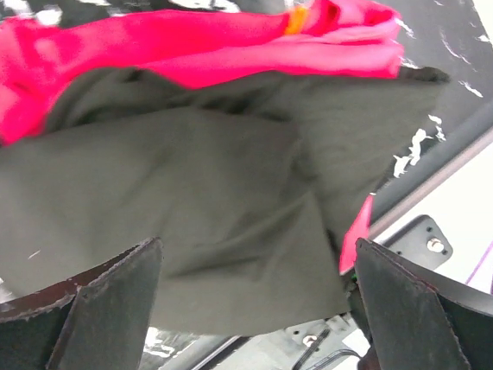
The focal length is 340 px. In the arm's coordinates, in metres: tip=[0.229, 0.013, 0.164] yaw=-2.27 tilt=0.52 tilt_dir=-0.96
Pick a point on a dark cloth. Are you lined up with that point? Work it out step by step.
Dark cloth: pixel (237, 171)
Going straight down, the gripper lands at: (245, 206)
Offset right in the picture ≈ -0.004 m
Offset up in the picture ≈ 0.022 m
Picture right, in the arm's axes = (cos(yaw), sin(yaw)) = (cos(-2.27), sin(-2.27)) = (-0.644, -0.765)
Picture up, in the arm's axes = (-sin(yaw), cos(yaw)) = (0.765, -0.644)
Move = offset right × picture right + offset up × picture up = -0.004 × (-0.644, -0.765) + 0.022 × (0.765, -0.644) = (0.019, -0.011) m
Target = tip + move = (0.229, 0.013) + (0.019, -0.011) = (0.248, 0.002) m
Distance to move = √(0.019² + (-0.011)²) = 0.022 m
Lined up (within 0.02 m)? 0.022 ≥ 0.02, so no
